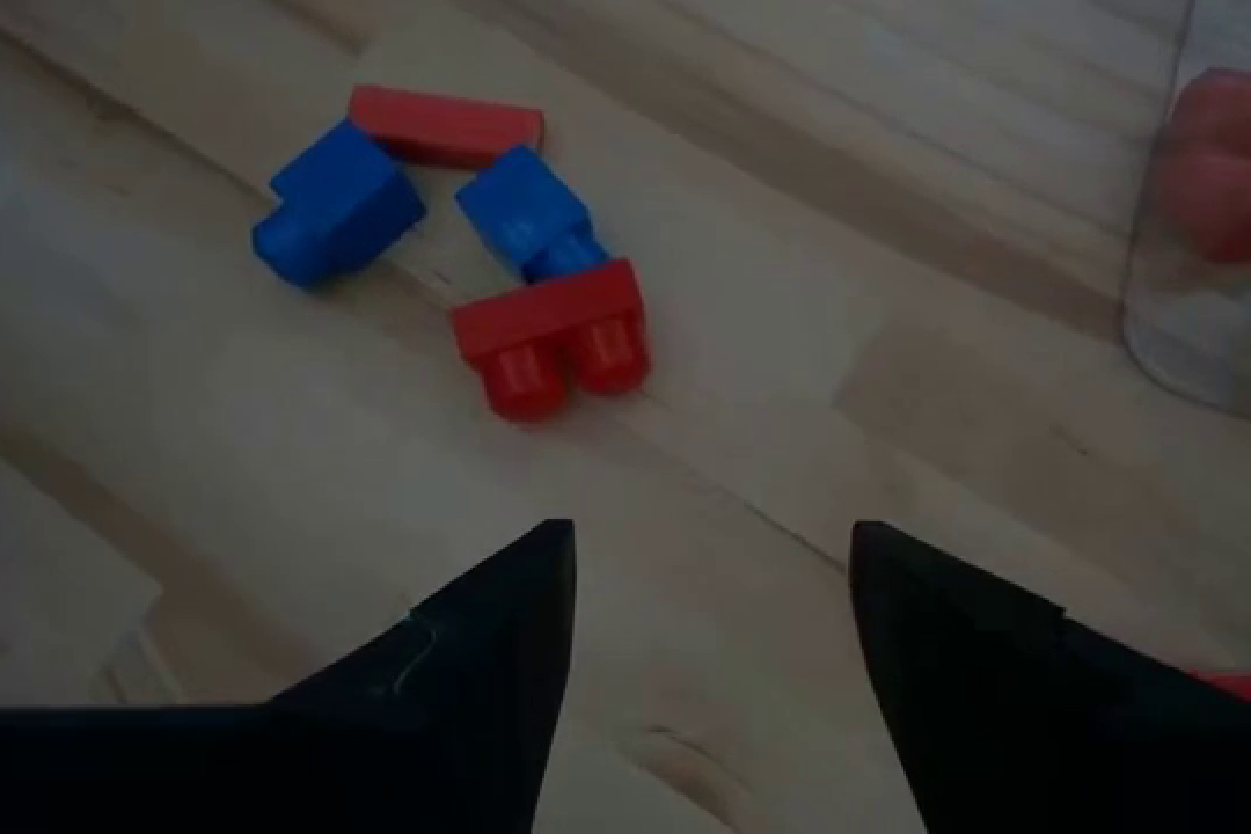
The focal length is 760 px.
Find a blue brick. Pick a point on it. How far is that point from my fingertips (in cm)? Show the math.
Where the fingertips would meet: at (721, 548), depth ≈ 10.9 cm
Blue brick: at (350, 209), depth ≈ 26.6 cm
Ahead = object depth − fingertip depth = 26.6 − 10.9 = 15.7 cm
Right of the fingertips ≈ -11.6 cm
Down from the fingertips ≈ -9.3 cm
Straight-line distance = √(ahead² + right² + down²) = √(15.7² + (-11.6)² + (-9.3)²) = 21.6 cm
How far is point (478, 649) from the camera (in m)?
0.067
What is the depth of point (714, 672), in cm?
25.4
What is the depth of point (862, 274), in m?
0.285
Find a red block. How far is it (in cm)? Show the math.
Pixel: (443, 130)
Opposite edges: (352, 118), (537, 145)
Span in pixels = √((537 − 352)² + (145 − 118)²) = 187 px
Real span ≈ 7.5 cm
Distance = focal length × real span / span in pixels = 760 × 7.5 / 187 = 30.5 cm
